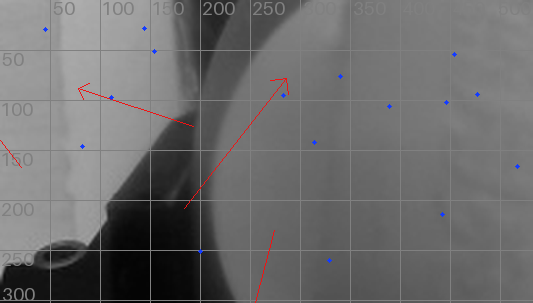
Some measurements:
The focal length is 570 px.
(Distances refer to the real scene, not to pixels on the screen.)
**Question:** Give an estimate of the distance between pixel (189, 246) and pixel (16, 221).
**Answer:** 32.8 centimeters

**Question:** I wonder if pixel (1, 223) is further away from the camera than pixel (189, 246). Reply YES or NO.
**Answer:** YES

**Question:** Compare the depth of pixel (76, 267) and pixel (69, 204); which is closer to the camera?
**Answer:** pixel (76, 267)

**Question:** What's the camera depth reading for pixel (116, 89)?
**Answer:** 35.2 centimeters

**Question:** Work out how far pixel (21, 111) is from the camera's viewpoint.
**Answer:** 37.6 centimeters

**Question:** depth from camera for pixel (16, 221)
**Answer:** 37.4 centimeters

